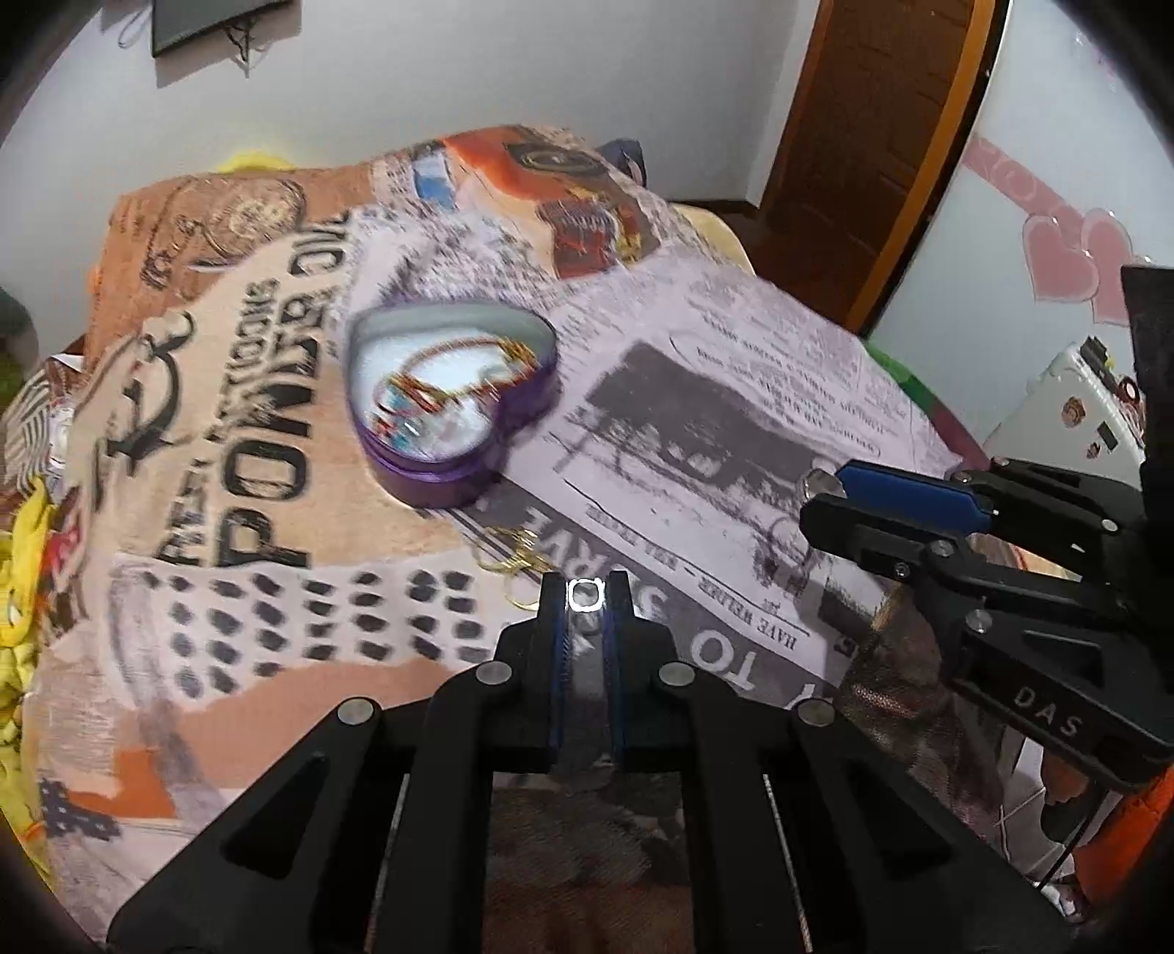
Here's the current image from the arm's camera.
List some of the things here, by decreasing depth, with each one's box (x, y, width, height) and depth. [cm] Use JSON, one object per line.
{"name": "yellow cloth", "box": [672, 203, 83, 71], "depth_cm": 47.0}
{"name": "purple heart-shaped box", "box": [344, 302, 214, 207], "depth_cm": 20.1}
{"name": "gold chain jewelry", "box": [373, 336, 166, 81], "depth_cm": 17.2}
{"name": "gold chain jewelry", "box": [473, 526, 84, 86], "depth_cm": 16.8}

